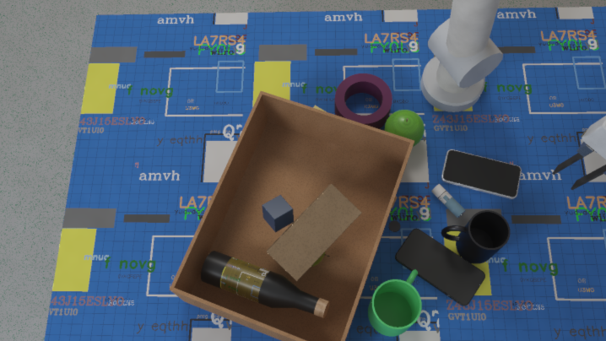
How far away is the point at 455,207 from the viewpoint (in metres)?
1.156

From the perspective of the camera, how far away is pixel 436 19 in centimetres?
133.3

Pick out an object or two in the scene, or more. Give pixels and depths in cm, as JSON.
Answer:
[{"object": "mug", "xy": [395, 306], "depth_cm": 110.8}, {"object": "phone", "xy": [440, 267], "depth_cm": 112.8}]

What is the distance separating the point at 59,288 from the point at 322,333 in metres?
0.502

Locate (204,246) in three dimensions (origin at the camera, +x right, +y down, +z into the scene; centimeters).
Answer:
(-17.9, 13.8, 111.1)

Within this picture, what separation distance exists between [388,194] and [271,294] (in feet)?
1.012

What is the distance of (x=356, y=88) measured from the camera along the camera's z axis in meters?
1.252

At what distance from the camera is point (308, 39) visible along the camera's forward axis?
1.326 metres

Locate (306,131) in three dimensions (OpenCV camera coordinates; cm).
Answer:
(0.8, -7.9, 122.4)

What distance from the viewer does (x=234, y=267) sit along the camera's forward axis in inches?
42.45

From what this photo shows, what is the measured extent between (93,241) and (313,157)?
46.0cm

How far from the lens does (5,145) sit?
1928 mm

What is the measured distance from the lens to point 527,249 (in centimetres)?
114.4

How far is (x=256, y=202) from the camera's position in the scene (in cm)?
119.0

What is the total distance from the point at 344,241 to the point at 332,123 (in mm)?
224
